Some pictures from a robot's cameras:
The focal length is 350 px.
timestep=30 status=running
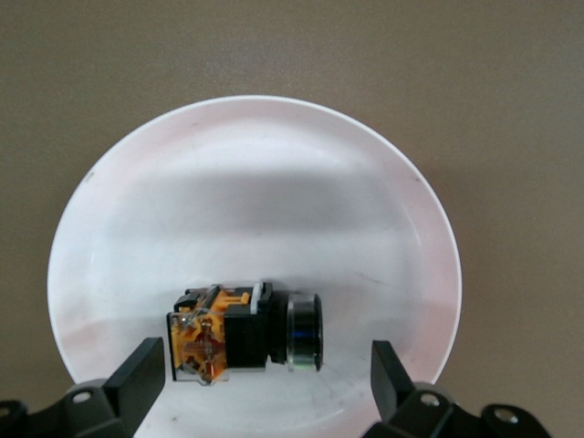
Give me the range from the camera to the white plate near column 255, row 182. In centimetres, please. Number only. 16.4
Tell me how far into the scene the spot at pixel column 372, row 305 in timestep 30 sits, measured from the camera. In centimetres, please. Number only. 17.9
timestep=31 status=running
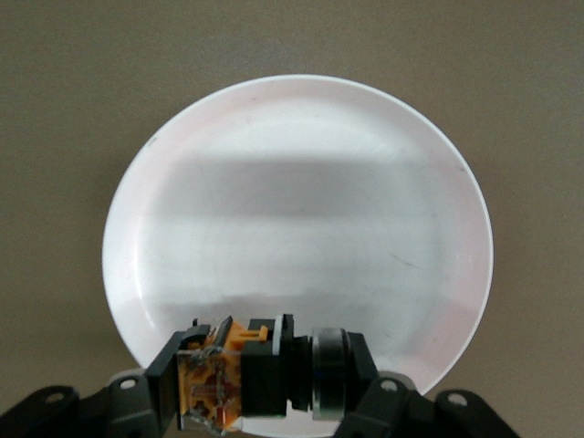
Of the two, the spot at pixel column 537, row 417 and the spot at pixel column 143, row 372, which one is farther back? spot at pixel column 537, row 417
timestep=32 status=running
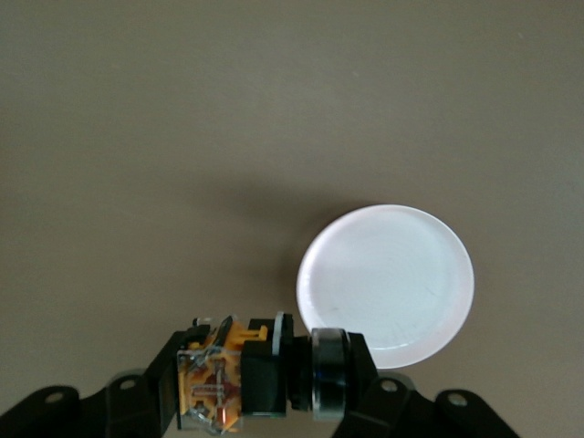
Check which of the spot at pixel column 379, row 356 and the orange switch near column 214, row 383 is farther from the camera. spot at pixel column 379, row 356
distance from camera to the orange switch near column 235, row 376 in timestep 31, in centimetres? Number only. 12.7
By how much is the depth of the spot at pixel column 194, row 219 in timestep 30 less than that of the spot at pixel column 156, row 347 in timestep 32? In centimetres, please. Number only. 24.5
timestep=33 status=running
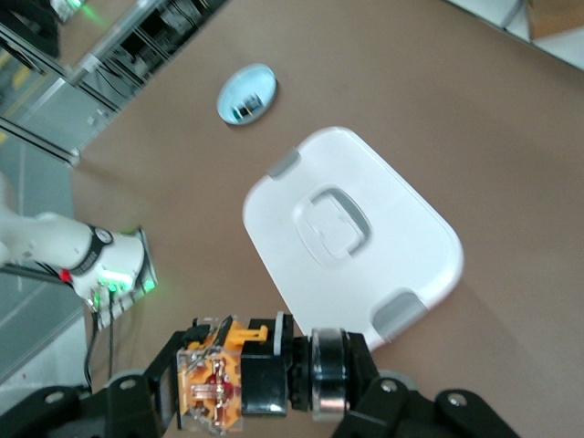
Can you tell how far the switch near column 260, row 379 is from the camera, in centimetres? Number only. 12.6
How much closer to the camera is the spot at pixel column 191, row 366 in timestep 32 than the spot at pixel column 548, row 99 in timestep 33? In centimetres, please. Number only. 45.7
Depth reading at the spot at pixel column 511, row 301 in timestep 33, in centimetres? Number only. 50.6
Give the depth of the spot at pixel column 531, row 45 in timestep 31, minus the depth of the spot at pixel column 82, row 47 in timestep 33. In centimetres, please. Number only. -157.1
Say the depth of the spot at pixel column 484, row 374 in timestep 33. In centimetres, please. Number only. 48.9
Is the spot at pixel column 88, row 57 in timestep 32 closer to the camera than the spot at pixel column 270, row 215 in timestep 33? Yes
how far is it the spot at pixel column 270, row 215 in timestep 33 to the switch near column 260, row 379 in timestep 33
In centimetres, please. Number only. 45.4
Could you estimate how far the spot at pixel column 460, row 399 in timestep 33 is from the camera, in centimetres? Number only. 10.2
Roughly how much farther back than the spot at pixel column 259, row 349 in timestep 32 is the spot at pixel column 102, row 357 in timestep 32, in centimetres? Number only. 28.9
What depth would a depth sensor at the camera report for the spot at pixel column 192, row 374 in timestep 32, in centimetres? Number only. 12.9
